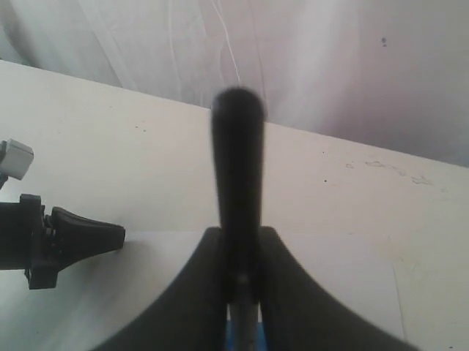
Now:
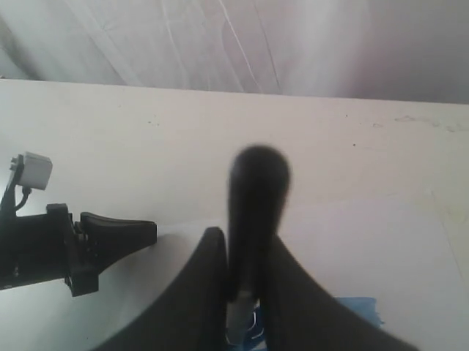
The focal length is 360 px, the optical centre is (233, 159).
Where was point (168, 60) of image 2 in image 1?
[165, 70]
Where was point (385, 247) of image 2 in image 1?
[338, 284]
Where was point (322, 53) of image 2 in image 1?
[310, 90]
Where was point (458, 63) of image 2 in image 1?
[432, 121]
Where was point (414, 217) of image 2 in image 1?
[369, 259]
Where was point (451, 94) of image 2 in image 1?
[423, 148]
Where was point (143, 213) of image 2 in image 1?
[114, 216]
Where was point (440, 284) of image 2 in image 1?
[382, 326]
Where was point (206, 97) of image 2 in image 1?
[195, 112]
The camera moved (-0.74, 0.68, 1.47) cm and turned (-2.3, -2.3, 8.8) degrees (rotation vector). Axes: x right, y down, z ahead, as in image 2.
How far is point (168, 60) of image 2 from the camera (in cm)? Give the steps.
Same point in image 1: (165, 70)
Lens distortion: small
Without the rotation = (165, 70) rotated by (2.3, 2.3, -8.8) degrees = (165, 66)
Disparity in y = 66 - 60 = 6 px, too small to triangulate
Depth ~ 67.8 cm
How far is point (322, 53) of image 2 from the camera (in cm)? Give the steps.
Same point in image 1: (310, 90)
Lens distortion: small
Without the rotation = (310, 90) rotated by (2.3, 2.3, -8.8) degrees = (313, 62)
Disparity in x = 313 - 322 = -9 px, too small to triangulate
Depth ~ 48.7 cm
